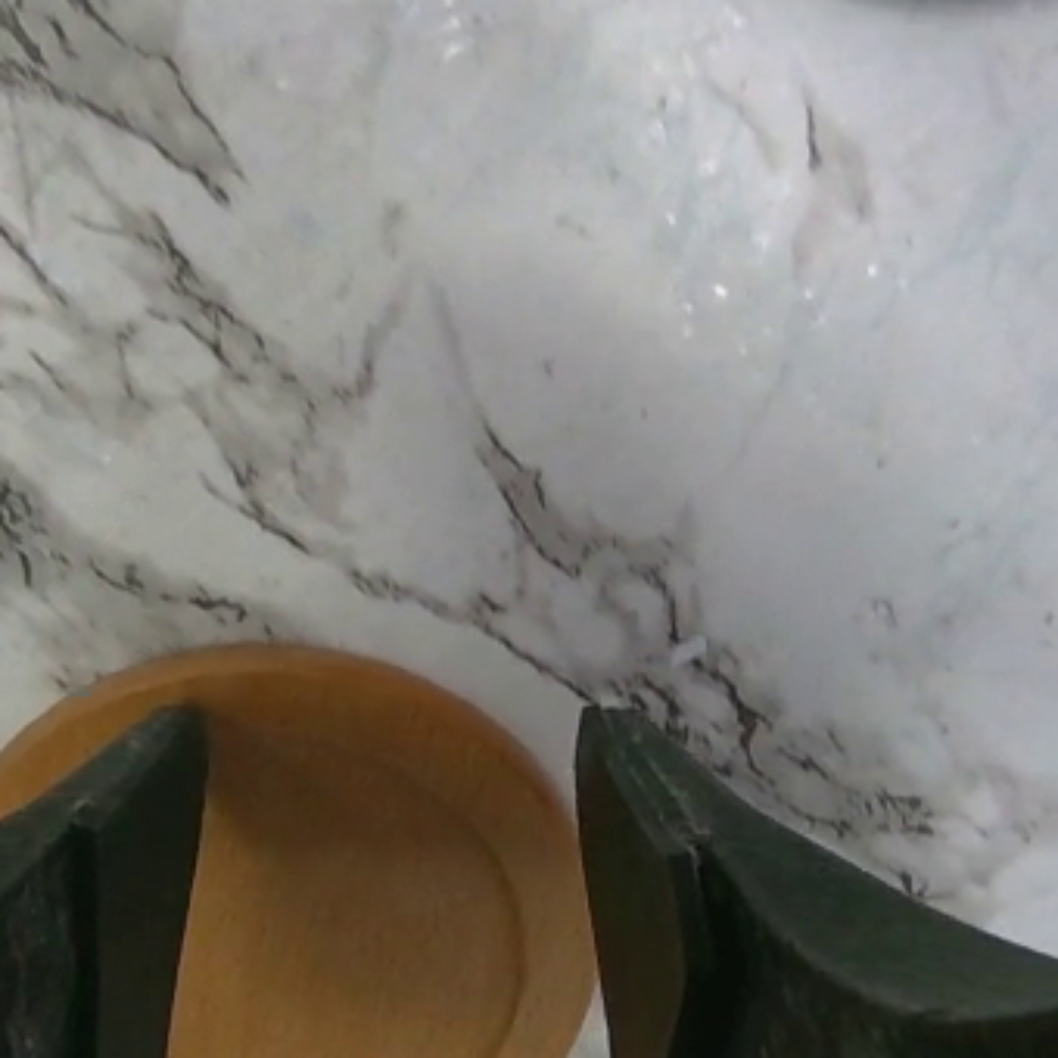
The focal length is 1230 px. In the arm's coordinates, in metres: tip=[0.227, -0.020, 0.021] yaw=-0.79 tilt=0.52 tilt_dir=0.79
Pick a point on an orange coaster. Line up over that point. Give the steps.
Orange coaster: pixel (387, 947)
Going straight down, the gripper lands at: (389, 705)
Offset right in the image ~ 0.000 m
Offset up in the image ~ -0.037 m
Image right, in the arm's axes = (cos(yaw), sin(yaw)) = (cos(-0.79), sin(-0.79)) = (0.704, -0.710)
Image up, in the arm's axes = (-sin(yaw), cos(yaw)) = (0.710, 0.704)
Move = offset right * image right + offset up * image up = 0.000 * (0.704, -0.710) + (-0.037) * (0.710, 0.704) = (-0.026, -0.026) m
Target = tip + move = (0.227, -0.020) + (-0.026, -0.026) = (0.201, -0.046) m
Distance to move = sqrt((-0.026)**2 + (-0.026)**2) = 0.037 m
Lined up before moving (within 0.02 m)? 0.037 >= 0.02, so no
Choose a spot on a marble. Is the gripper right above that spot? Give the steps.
Marble: pixel (60, 253)
Going straight down, the gripper lands at: (389, 705)
Offset right in the image ~ -0.037 m
Offset up in the image ~ 0.055 m
Image right, in the arm's axes = (cos(yaw), sin(yaw)) = (cos(-0.79), sin(-0.79)) = (0.704, -0.710)
Image up, in the arm's axes = (-sin(yaw), cos(yaw)) = (0.710, 0.704)
Move = offset right * image right + offset up * image up = -0.037 * (0.704, -0.710) + 0.055 * (0.710, 0.704) = (0.013, 0.065) m
Target = tip + move = (0.227, -0.020) + (0.013, 0.065) = (0.240, 0.045) m
Distance to move = sqrt(0.013**2 + 0.065**2) = 0.066 m
Lined up (within 0.02 m)? 0.066 >= 0.02, so no
